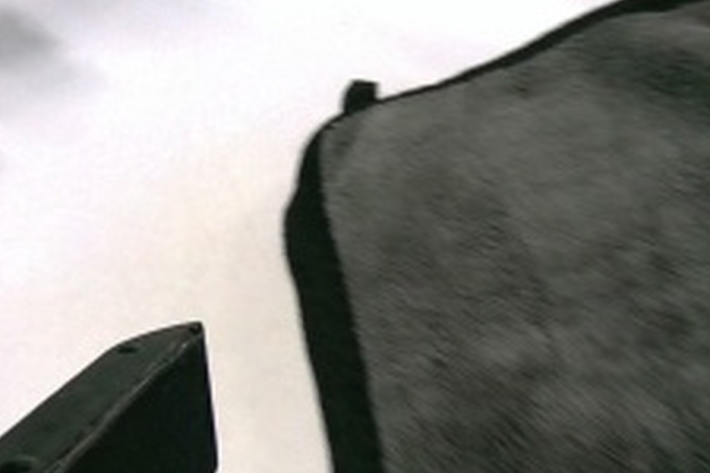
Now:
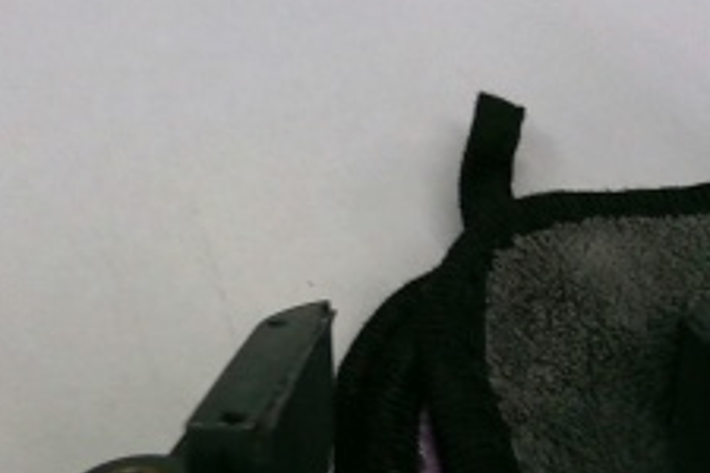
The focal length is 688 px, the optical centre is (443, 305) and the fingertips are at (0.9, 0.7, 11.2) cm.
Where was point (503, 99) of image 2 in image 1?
[362, 80]
